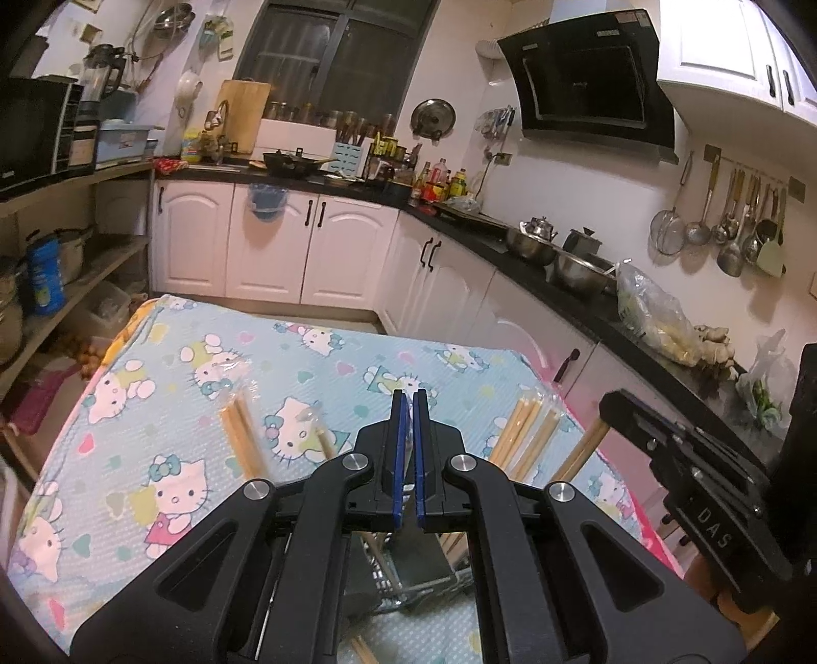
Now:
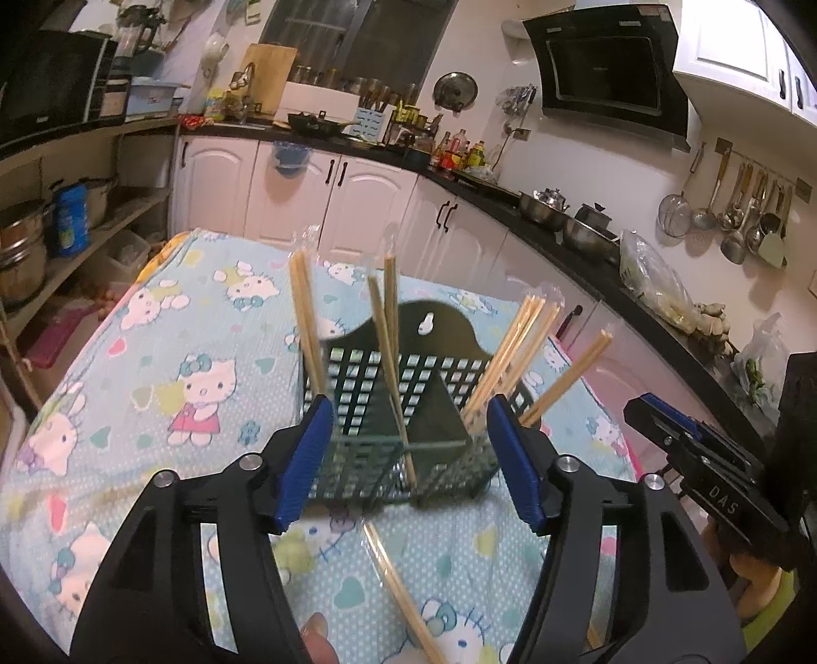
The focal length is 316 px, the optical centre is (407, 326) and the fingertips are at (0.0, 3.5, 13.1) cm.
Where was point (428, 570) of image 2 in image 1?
out of view
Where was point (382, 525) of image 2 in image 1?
[370, 635]
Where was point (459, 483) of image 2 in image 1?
[451, 589]
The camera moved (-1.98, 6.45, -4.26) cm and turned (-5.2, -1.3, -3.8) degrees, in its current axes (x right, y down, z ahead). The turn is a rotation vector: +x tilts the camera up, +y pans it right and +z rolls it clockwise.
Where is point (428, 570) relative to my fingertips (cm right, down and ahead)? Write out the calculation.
Match in image 1: out of view, so can't triangulate
Depth ~ 19.7 cm
Right of the camera ~ 1.6 cm
Down from the camera ~ 19.6 cm
From the fingertips = (right, down, depth) - fingertips = (1.6, 19.6, 19.7) - (0.0, 3.5, 13.1) = (1.6, 16.1, 6.6) cm
Between the fingers? no
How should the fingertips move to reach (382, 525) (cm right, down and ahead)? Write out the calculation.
Match in image 1: (370, 635)
Lens distortion: too large to triangulate
Depth ~ 22.3 cm
Right of the camera ~ -2.1 cm
Down from the camera ~ 16.5 cm
From the fingertips = (right, down, depth) - fingertips = (-2.1, 16.5, 22.3) - (0.0, 3.5, 13.1) = (-2.1, 13.0, 9.2) cm
Between the fingers? no
